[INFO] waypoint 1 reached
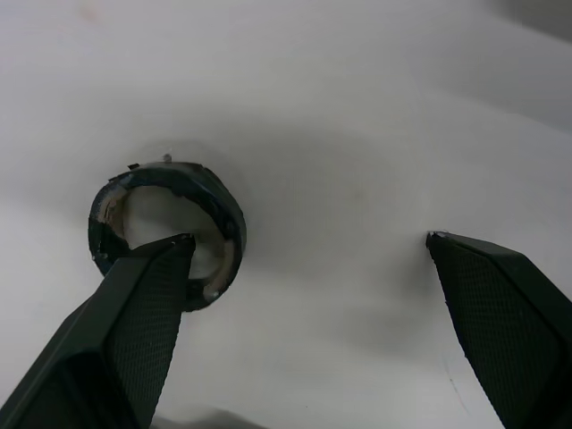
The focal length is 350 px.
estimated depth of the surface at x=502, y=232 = 10 centimetres
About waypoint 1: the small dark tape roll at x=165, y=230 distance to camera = 10 centimetres
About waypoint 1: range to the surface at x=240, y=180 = 10 centimetres
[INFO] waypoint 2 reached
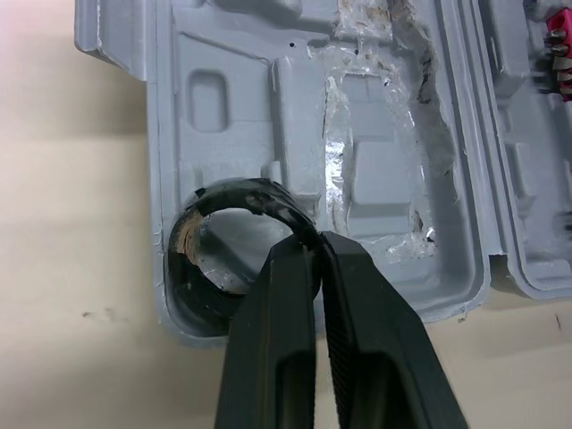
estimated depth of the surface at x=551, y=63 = 18 centimetres
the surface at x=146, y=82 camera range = 11 centimetres
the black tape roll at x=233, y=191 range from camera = 10 centimetres
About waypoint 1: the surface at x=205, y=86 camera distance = 9 centimetres
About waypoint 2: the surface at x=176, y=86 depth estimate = 12 centimetres
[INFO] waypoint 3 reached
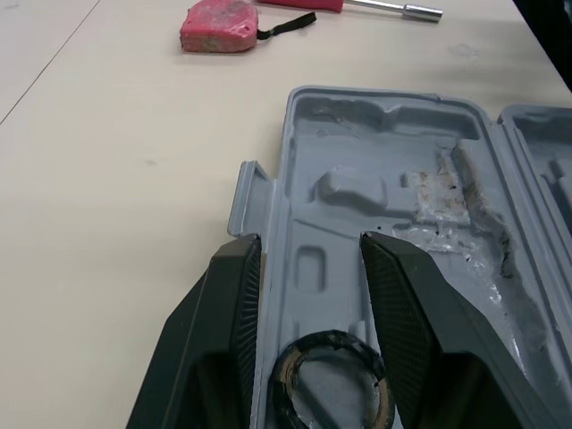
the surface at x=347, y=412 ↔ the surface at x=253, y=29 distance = 26 centimetres
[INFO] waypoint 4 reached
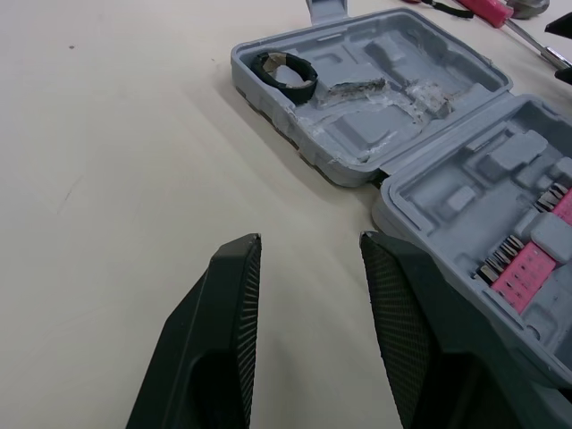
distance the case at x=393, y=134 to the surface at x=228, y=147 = 10 centimetres
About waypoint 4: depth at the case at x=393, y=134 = 22 centimetres
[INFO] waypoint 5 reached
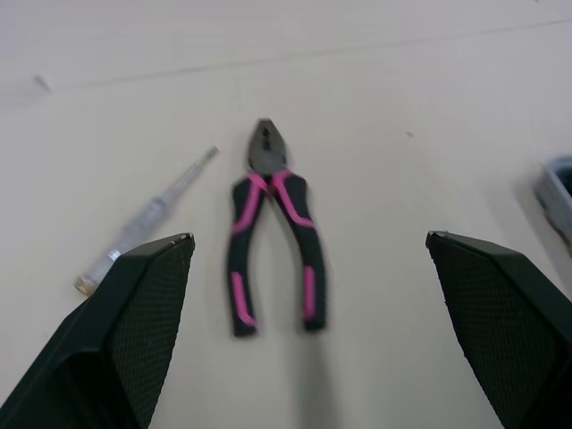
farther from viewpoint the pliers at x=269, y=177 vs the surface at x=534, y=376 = The pliers at x=269, y=177
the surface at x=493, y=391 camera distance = 7 centimetres
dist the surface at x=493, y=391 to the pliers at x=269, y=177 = 18 centimetres
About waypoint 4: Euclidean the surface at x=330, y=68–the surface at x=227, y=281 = 21 centimetres
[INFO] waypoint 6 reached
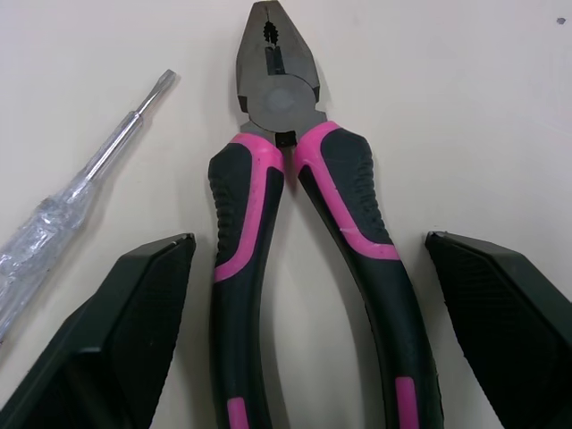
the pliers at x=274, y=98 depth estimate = 11 centimetres
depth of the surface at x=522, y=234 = 10 centimetres
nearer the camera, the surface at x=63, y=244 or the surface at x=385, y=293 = The surface at x=385, y=293
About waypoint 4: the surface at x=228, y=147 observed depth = 19 centimetres
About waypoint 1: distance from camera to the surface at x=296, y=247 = 11 centimetres
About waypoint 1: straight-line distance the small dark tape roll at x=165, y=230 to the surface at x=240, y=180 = 3 centimetres
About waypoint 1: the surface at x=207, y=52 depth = 9 centimetres
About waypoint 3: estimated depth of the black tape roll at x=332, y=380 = 13 centimetres
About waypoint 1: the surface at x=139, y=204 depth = 10 centimetres
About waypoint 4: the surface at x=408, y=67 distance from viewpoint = 26 centimetres
